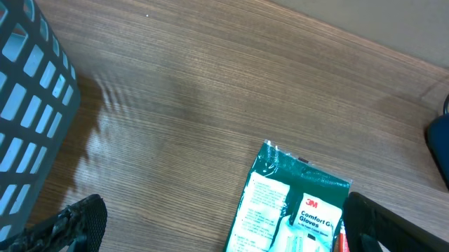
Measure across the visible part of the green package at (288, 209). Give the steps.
True span ≈ 13.3 cm
Edges: (242, 194), (339, 226)
Span in pixels = √((339 - 242)² + (226 - 194)²) = 102 px
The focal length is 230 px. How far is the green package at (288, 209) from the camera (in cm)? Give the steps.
Distance from the camera = focal length · true span / span in pixels = 230 · 13.3 / 102 = 30.0 cm
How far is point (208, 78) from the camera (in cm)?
33.4
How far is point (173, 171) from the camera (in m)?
0.29
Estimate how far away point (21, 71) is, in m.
0.16
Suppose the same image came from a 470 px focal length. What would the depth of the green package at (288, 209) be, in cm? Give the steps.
Distance from the camera = focal length · true span / span in pixels = 470 · 13.3 / 102 = 61.3 cm
